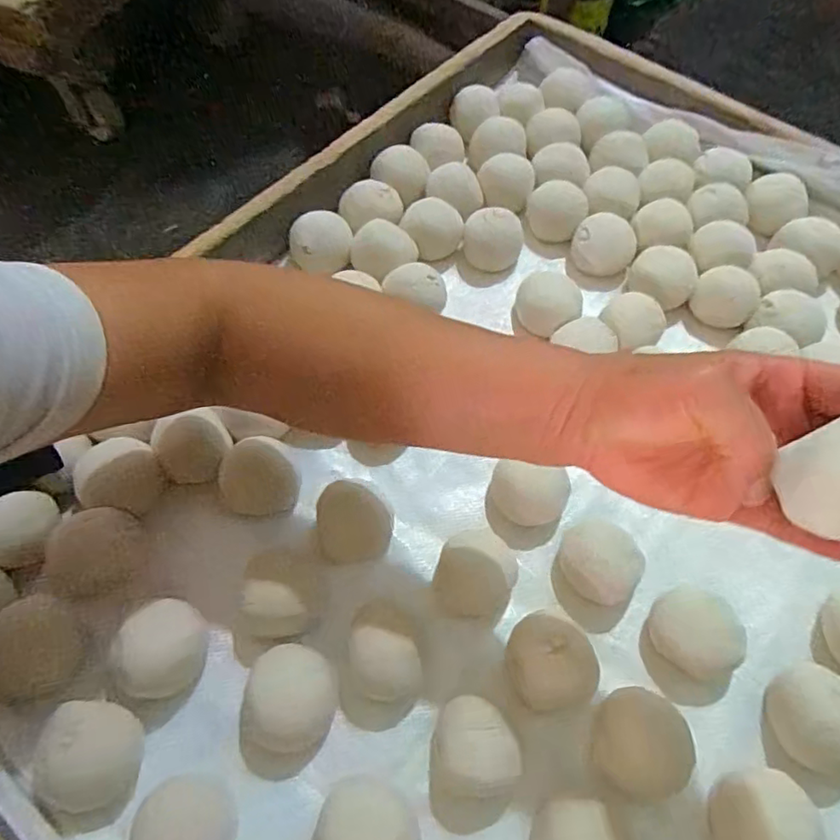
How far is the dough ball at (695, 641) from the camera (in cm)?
37.4
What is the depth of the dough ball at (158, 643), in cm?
35.7
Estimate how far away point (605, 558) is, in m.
0.38
